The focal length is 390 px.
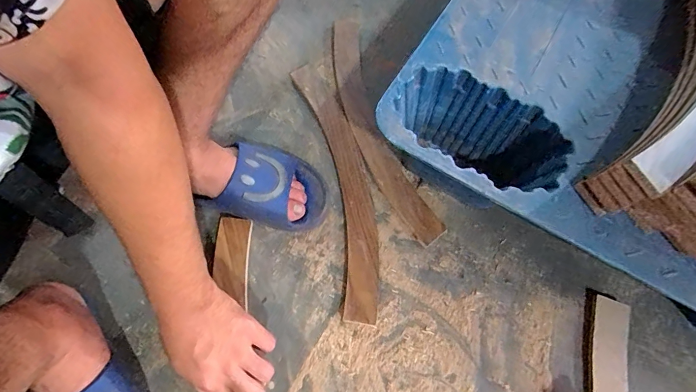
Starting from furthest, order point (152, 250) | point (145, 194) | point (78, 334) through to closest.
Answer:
point (78, 334), point (152, 250), point (145, 194)

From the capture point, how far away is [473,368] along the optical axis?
1.694 ft

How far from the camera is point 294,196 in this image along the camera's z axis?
22.40 inches

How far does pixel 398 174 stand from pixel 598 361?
374mm

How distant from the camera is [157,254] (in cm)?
35.4

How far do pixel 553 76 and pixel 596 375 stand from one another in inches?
15.99

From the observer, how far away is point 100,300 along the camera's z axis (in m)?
0.54

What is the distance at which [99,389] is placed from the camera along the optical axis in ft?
1.43

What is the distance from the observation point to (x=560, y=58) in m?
0.56

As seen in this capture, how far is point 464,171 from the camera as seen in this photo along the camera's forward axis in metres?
0.48

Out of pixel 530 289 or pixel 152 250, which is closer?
pixel 152 250

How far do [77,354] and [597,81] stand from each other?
0.74 meters

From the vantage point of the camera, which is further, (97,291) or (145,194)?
(97,291)

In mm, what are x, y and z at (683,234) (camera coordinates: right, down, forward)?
(365, 41, 422)

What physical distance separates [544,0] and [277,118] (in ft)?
1.56

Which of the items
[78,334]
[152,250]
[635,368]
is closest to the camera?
[152,250]

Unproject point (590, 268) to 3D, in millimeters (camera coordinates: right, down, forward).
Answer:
(356, 106, 570)

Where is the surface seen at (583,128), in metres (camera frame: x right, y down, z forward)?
(0.313, -0.090, 0.517)

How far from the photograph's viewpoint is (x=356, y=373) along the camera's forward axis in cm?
51.0

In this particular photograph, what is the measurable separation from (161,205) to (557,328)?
0.53m

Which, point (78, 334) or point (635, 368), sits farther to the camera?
point (635, 368)

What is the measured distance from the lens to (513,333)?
538 millimetres

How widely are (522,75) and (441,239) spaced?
0.850ft
